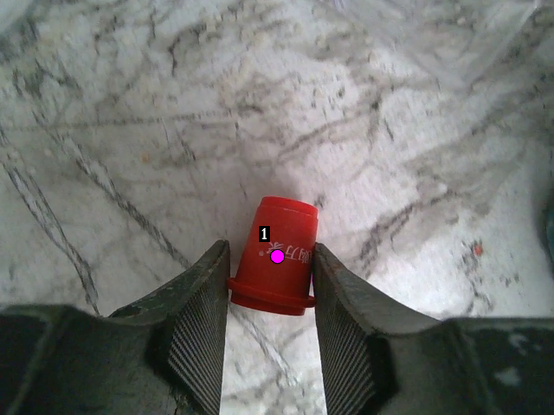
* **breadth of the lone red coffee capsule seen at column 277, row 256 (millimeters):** 27
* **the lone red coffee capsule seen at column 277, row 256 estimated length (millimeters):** 44
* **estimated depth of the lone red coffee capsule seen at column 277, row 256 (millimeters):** 123
